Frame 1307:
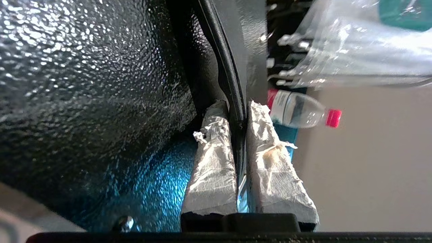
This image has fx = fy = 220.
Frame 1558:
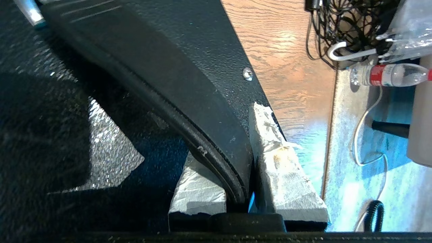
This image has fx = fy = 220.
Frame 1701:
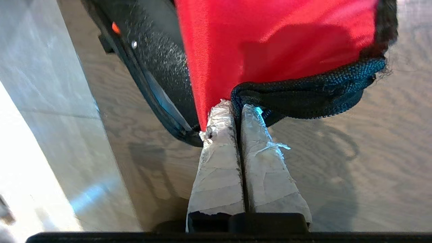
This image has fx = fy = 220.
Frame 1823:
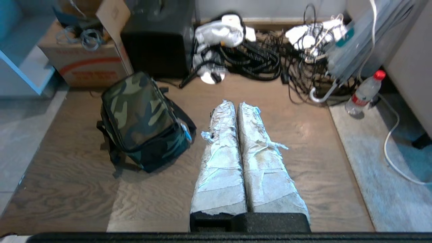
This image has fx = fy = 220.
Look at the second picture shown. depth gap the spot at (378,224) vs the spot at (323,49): 39.4 cm
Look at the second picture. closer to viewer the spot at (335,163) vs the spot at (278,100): the spot at (278,100)
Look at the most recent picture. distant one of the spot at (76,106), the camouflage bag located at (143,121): the spot at (76,106)
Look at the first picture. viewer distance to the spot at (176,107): 18.7 cm
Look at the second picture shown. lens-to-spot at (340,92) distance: 73.1 cm
